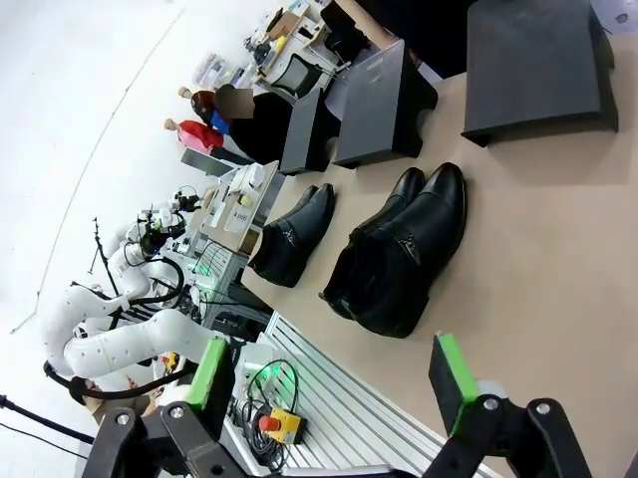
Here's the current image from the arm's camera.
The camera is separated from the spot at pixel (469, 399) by 4 inches.
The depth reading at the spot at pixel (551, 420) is 3 inches.
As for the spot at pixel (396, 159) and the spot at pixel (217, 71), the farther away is the spot at pixel (217, 71).
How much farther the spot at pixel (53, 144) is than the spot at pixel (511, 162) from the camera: 140 inches.
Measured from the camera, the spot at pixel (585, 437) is 9 inches away.
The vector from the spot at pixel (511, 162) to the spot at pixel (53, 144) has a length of 218 inches.
